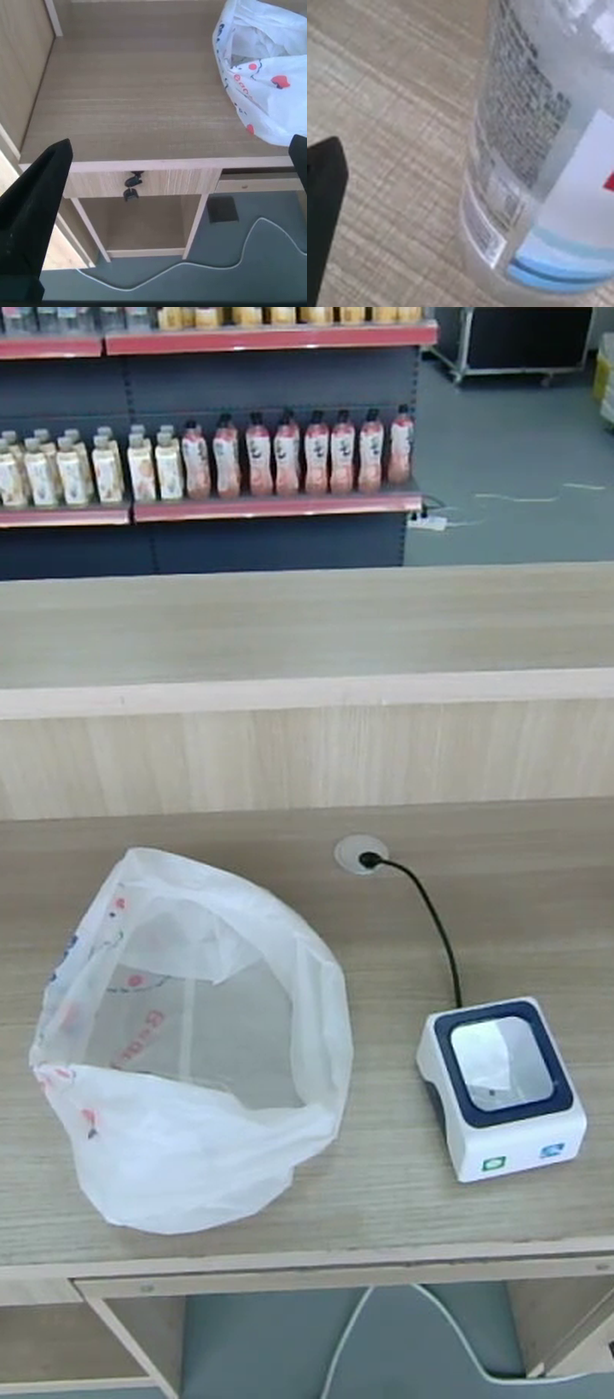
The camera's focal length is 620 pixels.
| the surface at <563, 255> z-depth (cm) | 12.7 |
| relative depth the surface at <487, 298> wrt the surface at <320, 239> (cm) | 10.1 |
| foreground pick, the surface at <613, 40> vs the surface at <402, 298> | surface at <613, 40> |
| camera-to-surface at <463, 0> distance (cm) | 25.5 |
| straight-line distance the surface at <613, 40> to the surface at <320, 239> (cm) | 6.6 |
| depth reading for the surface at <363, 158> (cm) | 22.8 |
